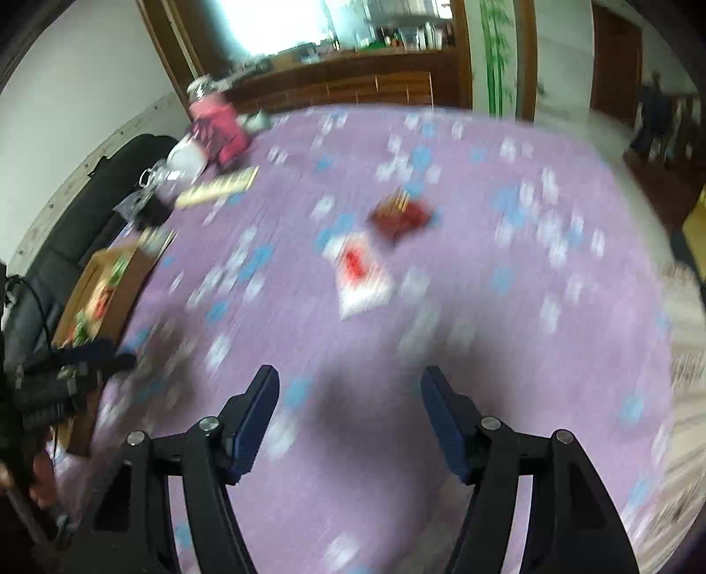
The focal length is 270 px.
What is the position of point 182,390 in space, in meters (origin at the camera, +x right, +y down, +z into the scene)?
(-0.145, 0.080, 0.193)

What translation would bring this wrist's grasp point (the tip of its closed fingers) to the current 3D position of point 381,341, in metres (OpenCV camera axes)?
(0.021, -0.006, 0.057)

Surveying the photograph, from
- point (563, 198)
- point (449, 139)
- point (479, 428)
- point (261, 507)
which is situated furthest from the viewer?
point (449, 139)

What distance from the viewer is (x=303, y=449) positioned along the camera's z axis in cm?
15.4

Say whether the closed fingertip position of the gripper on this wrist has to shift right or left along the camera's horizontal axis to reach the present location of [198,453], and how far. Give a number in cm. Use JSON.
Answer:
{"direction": "left", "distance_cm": 4.2}

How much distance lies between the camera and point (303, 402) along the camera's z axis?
0.172 meters

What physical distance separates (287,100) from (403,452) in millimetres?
1227

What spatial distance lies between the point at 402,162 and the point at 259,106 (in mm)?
1066

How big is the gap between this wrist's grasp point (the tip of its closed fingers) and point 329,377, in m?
0.055

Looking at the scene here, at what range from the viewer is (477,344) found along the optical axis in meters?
0.168

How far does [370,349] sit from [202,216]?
0.312 m

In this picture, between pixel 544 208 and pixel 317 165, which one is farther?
pixel 317 165

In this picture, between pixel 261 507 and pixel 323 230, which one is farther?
pixel 323 230

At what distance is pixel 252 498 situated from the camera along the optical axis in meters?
0.137

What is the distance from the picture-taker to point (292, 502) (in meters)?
0.134

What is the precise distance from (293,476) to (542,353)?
186 millimetres

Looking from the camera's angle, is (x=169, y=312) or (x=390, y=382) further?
(x=169, y=312)

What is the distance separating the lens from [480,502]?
0.142 ft

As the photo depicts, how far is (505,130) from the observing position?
30.7 cm

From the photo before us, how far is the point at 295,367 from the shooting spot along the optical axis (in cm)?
18.8

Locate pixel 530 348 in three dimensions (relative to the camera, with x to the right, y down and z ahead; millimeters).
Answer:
(125, 35, 156)

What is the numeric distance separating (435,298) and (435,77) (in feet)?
3.105

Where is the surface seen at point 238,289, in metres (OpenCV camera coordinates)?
(-0.104, -0.008, 0.240)

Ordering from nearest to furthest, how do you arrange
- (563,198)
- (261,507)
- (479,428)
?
(479,428)
(261,507)
(563,198)

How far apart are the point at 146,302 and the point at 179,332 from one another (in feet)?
0.312

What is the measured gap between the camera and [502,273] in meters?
0.193

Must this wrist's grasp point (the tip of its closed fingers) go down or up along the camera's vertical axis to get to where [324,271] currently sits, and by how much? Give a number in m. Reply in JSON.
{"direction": "up", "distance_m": 0.059}
